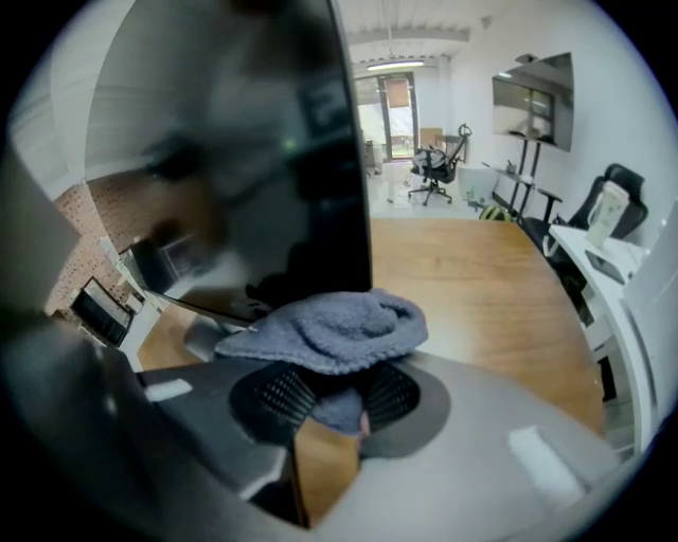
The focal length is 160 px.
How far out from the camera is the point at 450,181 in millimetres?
1586

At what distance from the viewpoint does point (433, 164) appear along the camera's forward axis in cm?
153.2

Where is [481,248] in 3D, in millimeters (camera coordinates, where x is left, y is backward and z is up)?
(-315, -291, 37)

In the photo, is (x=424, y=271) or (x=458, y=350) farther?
(x=424, y=271)

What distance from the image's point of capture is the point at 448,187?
2.177 m

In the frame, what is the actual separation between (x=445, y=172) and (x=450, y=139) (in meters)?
1.640

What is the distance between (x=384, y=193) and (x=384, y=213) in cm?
71.5

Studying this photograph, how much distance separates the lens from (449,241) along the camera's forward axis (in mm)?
329

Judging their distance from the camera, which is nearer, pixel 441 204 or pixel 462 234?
pixel 462 234

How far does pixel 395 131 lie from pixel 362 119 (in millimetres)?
973

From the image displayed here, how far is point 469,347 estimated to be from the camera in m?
0.174

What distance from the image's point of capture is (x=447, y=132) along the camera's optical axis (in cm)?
265.9

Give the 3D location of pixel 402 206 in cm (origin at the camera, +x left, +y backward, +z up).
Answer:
(-77.8, -192.9, 75.2)

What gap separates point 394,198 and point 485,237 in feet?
6.871

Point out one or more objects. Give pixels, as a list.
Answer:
- grey cloth (328, 330)
- monitor (254, 159)

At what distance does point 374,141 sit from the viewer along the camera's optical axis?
3818 millimetres

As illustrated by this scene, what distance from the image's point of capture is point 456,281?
10.05 inches

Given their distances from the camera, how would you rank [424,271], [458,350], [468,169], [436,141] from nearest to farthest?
1. [458,350]
2. [424,271]
3. [468,169]
4. [436,141]
